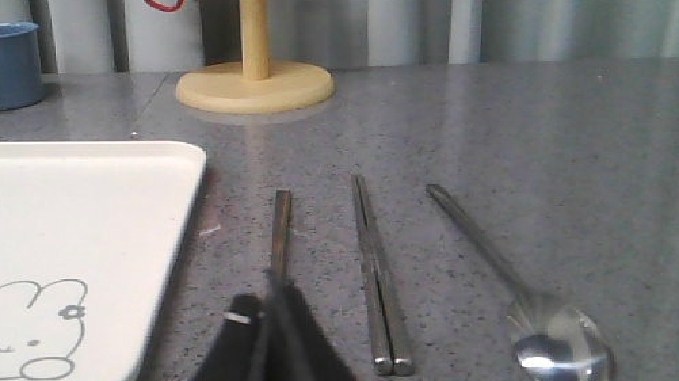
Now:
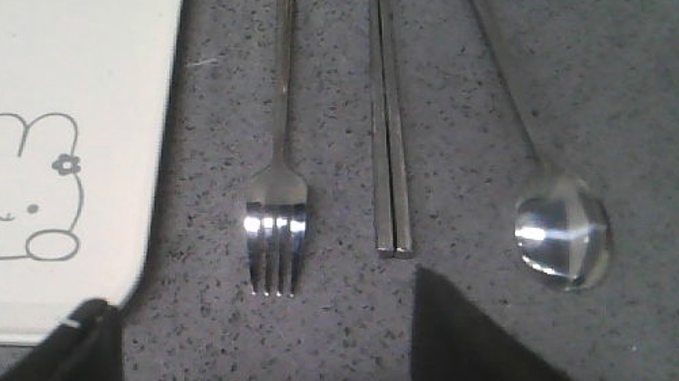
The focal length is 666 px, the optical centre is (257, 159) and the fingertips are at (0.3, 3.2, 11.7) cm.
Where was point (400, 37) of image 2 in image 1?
[384, 230]
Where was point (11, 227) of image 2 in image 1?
[9, 356]
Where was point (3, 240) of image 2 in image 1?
out of view
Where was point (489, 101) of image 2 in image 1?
[472, 266]
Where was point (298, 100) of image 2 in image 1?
[294, 269]
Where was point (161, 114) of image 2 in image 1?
[166, 277]
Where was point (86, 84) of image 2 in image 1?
[99, 261]
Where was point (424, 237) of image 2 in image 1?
[423, 360]
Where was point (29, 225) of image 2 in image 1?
[27, 354]
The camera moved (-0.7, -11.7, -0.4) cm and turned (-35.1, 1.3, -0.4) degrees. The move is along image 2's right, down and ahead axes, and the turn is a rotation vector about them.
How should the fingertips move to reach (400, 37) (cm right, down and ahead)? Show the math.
Same point in image 1: (384, 230)
Lens distortion: small
Without the rotation = (384, 230) rotated by (35.1, -1.3, 0.4) degrees = (385, -209)
Disparity in y = -209 - 37 = -246 px
Pixels from centre = -209 - 159 = -368 px
Depth = (focal length * move down - pixels from centre * move ahead) / disparity = (666 * (-11.7) - (-368) * (-0.4)) / (-246) = (-7792.2 - 147.2) / (-246) = -7939.4 / (-246) = 32.3 cm
Right of the camera = (x - centre x) * depth / focal length = (400 - 257) * 32.3 / 666 = 6.9 cm
Down from the camera = (y - centre y) * depth / focal length = (37 - 159) * 32.3 / 666 = -5.9 cm
From the fingertips = (right, down, depth) - fingertips = (6.9, -5.9, 32.3) - (0.3, 3.2, 11.7) = (6.6, -9.1, 20.6) cm
Between the fingers? no
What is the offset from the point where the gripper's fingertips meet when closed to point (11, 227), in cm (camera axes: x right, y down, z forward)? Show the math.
Same point in image 1: (9, 356)
Lens distortion: small
Without the rotation = (9, 356) rotated by (35.1, -1.3, 0.4) degrees = (-12, -67)
Disparity in y = -67 - 227 = -294 px
Pixels from centre = -67 - 159 = -226 px
Depth = (focal length * move down - pixels from centre * move ahead) / disparity = (666 * (-11.7) - (-226) * (-0.4)) / (-294) = (-7792.2 - 90.4) / (-294) = -7882.6 / (-294) = 26.8 cm
Right of the camera = (x - centre x) * depth / focal length = (11 - 257) * 26.8 / 666 = -9.9 cm
Down from the camera = (y - centre y) * depth / focal length = (227 - 159) * 26.8 / 666 = 2.7 cm
From the fingertips = (right, down, depth) - fingertips = (-9.9, 2.7, 26.8) - (0.3, 3.2, 11.7) = (-10.2, -0.5, 15.1) cm
Between the fingers? no
